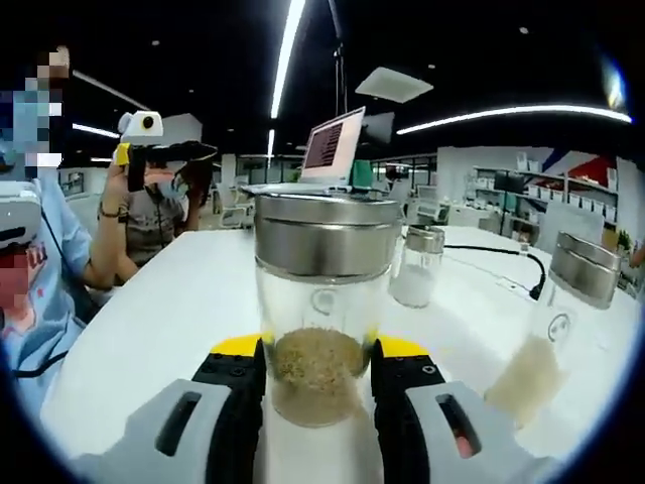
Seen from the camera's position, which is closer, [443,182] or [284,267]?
[284,267]

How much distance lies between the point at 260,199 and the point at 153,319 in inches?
7.71

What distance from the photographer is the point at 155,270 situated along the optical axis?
25.8 centimetres

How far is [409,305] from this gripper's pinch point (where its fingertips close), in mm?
127

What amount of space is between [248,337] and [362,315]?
0.06 m

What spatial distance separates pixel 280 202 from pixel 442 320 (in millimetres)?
214

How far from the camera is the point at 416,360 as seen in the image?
0.07 metres

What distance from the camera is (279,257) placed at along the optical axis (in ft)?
0.21

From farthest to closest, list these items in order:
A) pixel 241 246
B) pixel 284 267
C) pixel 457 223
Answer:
pixel 457 223, pixel 241 246, pixel 284 267

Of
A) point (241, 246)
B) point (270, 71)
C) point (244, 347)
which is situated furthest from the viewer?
point (270, 71)

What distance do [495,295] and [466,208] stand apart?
329.3cm

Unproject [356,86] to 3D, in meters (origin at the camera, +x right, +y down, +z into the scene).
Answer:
(0.577, -2.489, 2.721)

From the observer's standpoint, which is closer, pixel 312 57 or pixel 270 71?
pixel 312 57

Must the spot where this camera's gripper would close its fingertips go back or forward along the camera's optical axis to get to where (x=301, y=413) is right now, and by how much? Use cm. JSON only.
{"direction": "back", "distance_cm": 4.9}

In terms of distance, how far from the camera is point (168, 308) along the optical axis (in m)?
0.18

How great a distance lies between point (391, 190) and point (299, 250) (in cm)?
319.5

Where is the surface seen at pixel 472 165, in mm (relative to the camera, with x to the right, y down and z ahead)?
(3770, -1869, 4048)

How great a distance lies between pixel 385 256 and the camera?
70mm

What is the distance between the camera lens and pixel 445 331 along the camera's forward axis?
0.558 ft

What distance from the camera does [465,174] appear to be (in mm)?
4257

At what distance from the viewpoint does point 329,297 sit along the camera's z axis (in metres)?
0.07

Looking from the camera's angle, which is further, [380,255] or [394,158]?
[394,158]

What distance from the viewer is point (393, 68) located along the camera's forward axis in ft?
6.36

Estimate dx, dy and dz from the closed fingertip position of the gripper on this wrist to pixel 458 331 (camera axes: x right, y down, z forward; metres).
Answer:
(0.128, 0.036, 0.040)

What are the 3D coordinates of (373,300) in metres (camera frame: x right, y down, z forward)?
(0.019, 0.021, 0.071)

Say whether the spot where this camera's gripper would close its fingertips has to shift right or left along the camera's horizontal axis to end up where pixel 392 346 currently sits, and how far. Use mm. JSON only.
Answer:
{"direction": "right", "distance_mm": 22}

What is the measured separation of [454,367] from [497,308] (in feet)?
0.47
